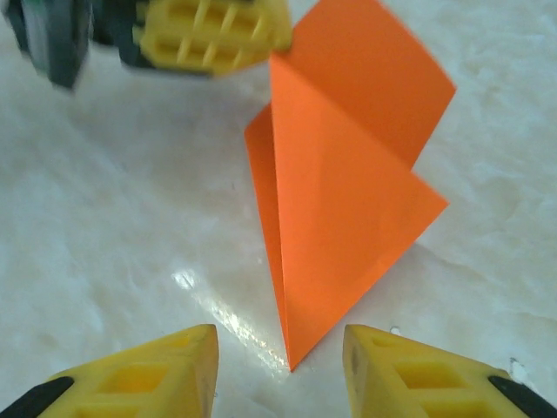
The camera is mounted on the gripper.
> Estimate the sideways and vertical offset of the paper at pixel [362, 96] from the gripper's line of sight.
4.1 cm to the right and 5.1 cm up should do it.
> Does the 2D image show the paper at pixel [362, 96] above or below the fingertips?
The paper at pixel [362, 96] appears above the fingertips in the 2D image.
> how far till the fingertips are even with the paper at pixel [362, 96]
Roughly 10.6 cm.
